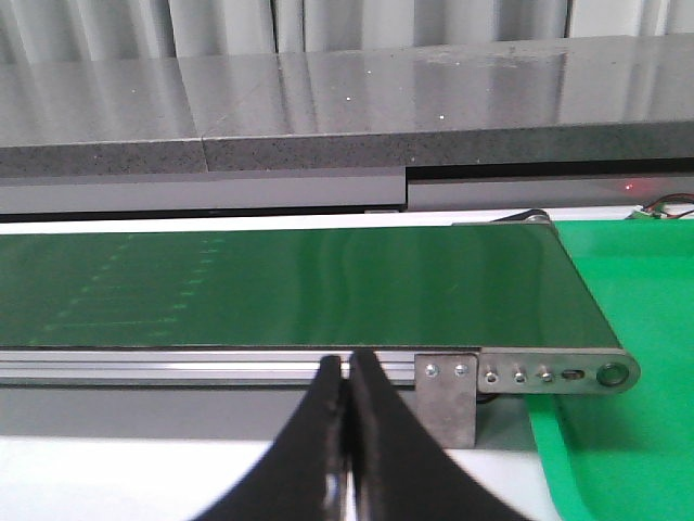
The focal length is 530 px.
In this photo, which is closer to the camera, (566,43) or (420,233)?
(420,233)

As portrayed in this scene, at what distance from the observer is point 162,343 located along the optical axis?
308 millimetres

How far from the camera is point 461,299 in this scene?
32.4 cm

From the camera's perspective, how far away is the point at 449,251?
0.376 metres

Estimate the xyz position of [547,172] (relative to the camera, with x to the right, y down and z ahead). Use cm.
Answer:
(20.8, -8.2, 56.8)

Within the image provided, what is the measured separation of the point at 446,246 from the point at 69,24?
112.5 cm

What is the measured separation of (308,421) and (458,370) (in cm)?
21.3

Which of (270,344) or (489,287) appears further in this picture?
(489,287)

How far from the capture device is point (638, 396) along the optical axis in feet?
1.092

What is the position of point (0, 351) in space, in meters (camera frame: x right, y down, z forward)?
(-0.205, 0.059, 0.313)

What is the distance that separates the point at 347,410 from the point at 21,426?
35.3 cm

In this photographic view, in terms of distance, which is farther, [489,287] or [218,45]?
[218,45]

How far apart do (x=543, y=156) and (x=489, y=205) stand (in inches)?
3.01

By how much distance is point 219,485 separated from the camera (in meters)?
0.303

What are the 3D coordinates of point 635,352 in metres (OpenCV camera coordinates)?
(0.197, 0.071, 0.370)

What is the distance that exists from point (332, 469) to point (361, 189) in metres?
0.526

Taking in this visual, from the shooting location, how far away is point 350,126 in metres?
0.576

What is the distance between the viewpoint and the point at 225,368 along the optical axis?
0.304 m

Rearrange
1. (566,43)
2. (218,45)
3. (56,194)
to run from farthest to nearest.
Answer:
(218,45), (566,43), (56,194)

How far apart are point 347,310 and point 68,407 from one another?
20.8 centimetres

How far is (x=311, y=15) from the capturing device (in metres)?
1.033

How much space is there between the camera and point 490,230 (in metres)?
0.399

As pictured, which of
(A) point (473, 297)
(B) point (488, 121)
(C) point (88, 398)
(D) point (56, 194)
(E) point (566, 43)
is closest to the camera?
(A) point (473, 297)
